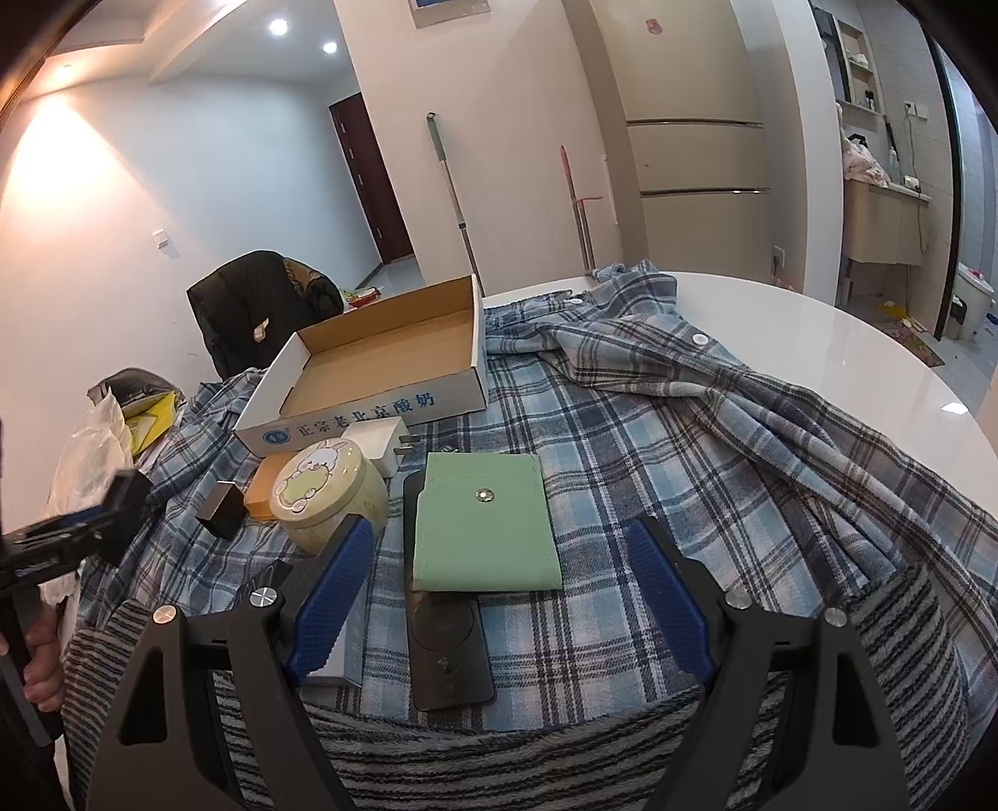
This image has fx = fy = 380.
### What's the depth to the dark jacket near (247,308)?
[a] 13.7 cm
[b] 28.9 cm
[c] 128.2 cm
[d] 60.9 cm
[c] 128.2 cm

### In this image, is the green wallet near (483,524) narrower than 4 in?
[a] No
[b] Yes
[b] Yes

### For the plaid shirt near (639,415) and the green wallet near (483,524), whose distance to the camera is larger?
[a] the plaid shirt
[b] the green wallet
[a] the plaid shirt

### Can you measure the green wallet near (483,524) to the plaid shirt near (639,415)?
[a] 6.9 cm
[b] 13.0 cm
[b] 13.0 cm

